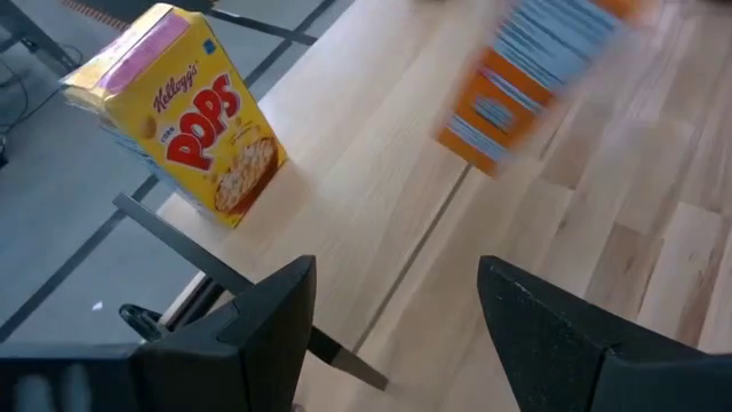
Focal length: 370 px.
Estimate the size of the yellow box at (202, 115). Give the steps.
True size ≈ 12.6 cm
Opposite edges: (116, 41), (272, 175)
Size in the image = √((272 - 116)² + (175 - 41)²) = 206 px
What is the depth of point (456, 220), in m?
0.402
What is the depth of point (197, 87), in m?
0.207
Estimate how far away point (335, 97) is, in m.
0.317
